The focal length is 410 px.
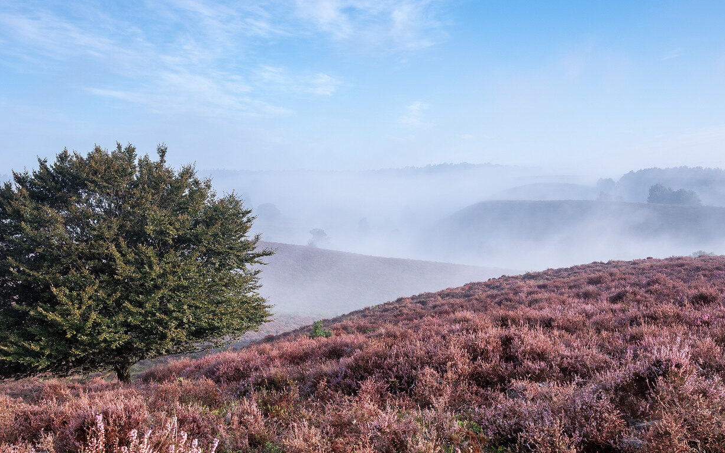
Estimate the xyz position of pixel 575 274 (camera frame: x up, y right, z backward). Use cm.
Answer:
(-288, 1179, -2526)

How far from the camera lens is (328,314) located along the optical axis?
60.4 m

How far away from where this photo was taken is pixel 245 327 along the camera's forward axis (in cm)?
1502

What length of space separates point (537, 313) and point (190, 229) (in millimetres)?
11090

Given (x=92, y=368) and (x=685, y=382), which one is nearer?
(x=685, y=382)

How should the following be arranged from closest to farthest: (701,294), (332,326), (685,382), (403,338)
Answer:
(685,382) < (403,338) < (701,294) < (332,326)

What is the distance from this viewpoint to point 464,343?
778 cm

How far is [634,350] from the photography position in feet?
21.7

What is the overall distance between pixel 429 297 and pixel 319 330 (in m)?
10.0

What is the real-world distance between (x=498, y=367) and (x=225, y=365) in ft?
18.9

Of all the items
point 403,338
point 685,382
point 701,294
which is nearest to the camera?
point 685,382

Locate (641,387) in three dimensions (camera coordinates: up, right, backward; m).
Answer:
(-2.01, 3.34, -5.50)

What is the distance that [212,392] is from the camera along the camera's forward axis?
6979 millimetres

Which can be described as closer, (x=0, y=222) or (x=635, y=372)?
(x=635, y=372)

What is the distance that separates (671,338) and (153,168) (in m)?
14.9

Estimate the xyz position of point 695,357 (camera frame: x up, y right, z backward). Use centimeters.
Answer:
(-184, 447, -624)

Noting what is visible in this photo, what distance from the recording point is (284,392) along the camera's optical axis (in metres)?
6.81

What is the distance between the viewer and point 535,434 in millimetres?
4110

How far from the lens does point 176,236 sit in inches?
533

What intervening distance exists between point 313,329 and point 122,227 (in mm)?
9497

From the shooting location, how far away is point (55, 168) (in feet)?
42.7

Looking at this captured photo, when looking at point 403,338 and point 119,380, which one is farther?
point 119,380

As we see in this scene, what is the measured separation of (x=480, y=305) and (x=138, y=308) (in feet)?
39.1
